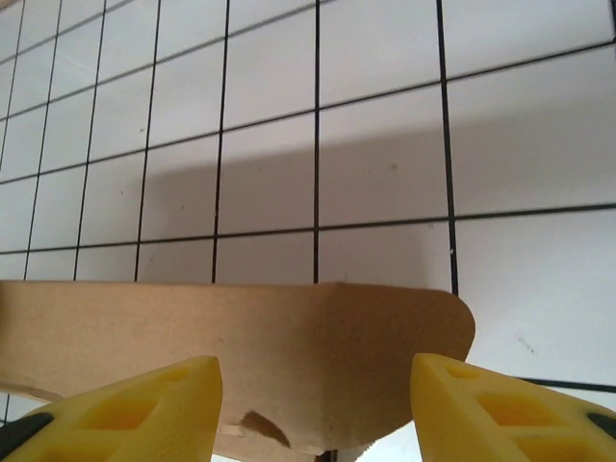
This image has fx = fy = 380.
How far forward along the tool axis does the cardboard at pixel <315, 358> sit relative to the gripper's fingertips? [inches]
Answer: 0.5 in
